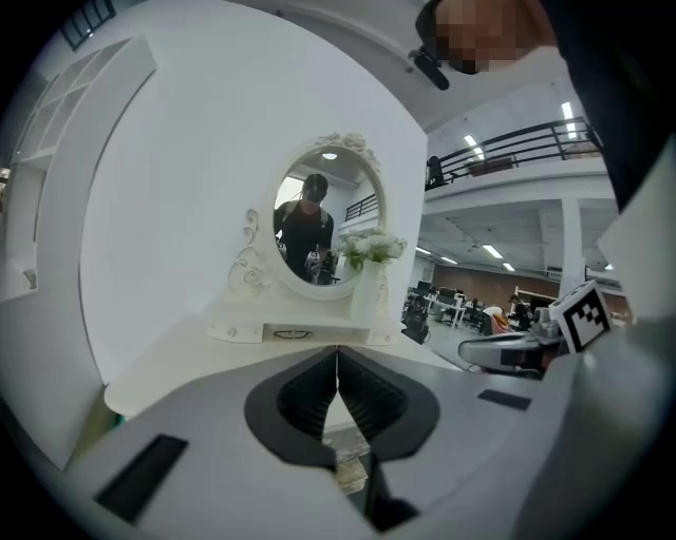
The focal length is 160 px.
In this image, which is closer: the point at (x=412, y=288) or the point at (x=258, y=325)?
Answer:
point at (x=258, y=325)
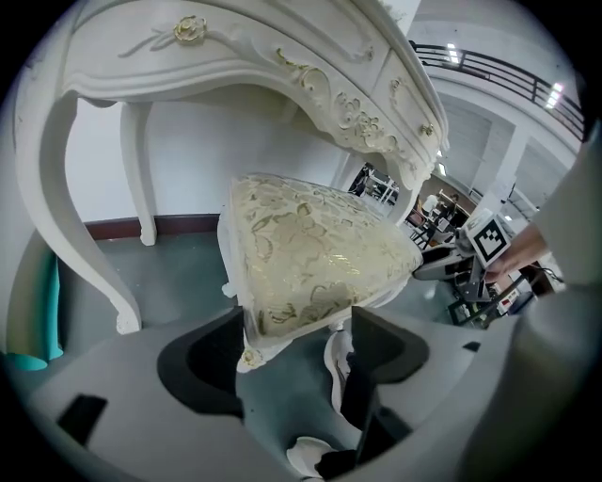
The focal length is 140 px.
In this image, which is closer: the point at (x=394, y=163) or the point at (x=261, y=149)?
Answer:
point at (x=394, y=163)
